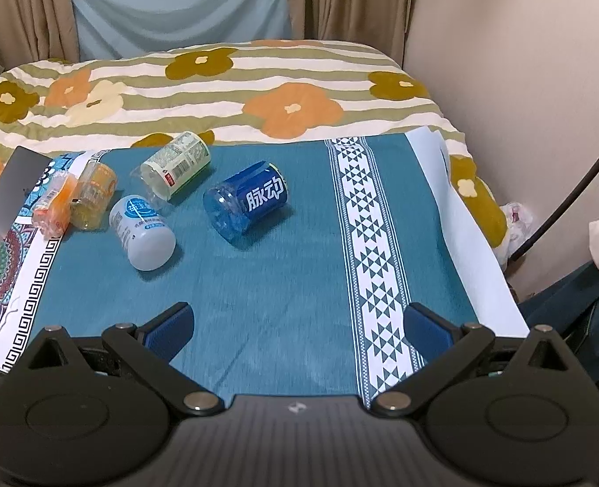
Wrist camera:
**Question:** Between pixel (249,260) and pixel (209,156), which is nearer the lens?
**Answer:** pixel (249,260)

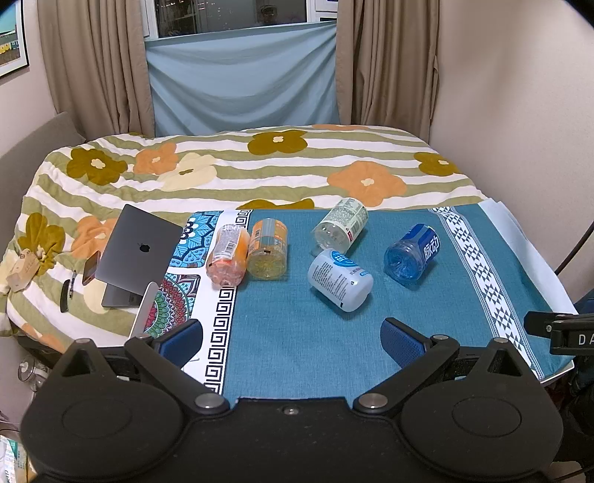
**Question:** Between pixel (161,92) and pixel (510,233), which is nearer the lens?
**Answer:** pixel (510,233)

